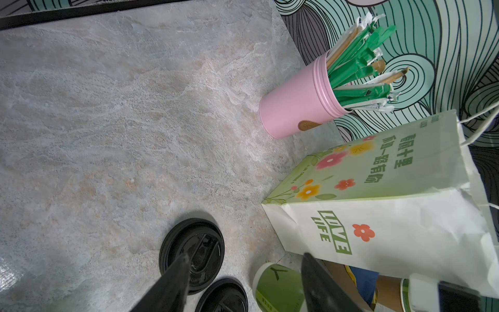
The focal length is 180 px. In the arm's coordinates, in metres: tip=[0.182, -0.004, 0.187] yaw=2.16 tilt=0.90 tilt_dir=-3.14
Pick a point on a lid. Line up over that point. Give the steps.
Lid: at (195, 237)
Where the gripper would land: (166, 230)
Gap right in the image ≈ 0.031 m
Gap up in the image ≈ -0.009 m
Image right, in the arm's axes = (cos(yaw), sin(yaw)) = (cos(2.16), sin(2.16)) = (-0.556, 0.831)
Image up, in the arm's axes = (-sin(yaw), cos(yaw)) = (-0.831, -0.556)
Move = gap right · image right + gap up · image up = 0.031 · (-0.556, 0.831) + (-0.009) · (-0.831, -0.556) = (-0.010, 0.031) m
Target = tip + move = (0.182, -0.004) + (-0.010, 0.031) = (0.172, 0.027) m
Length of the move = √((-0.010)² + 0.031²) = 0.033 m
Already lined up (within 0.02 m)? 0.033 ≥ 0.02, so no
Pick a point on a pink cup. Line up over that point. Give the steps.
Pink cup: at (300, 105)
Where the gripper would land: (166, 230)
Gap right in the image ≈ 0.186 m
Gap up in the image ≈ 0.192 m
Image right, in the arm's axes = (cos(yaw), sin(yaw)) = (cos(2.16), sin(2.16)) = (-0.556, 0.831)
Image up, in the arm's axes = (-sin(yaw), cos(yaw)) = (-0.831, -0.556)
Move = gap right · image right + gap up · image up = 0.186 · (-0.556, 0.831) + 0.192 · (-0.831, -0.556) = (-0.263, 0.048) m
Target = tip + move = (0.182, -0.004) + (-0.263, 0.048) = (-0.081, 0.044) m
Length of the move = √((-0.263)² + 0.048²) = 0.267 m
Already lined up (within 0.02 m)? 0.267 ≥ 0.02, so no
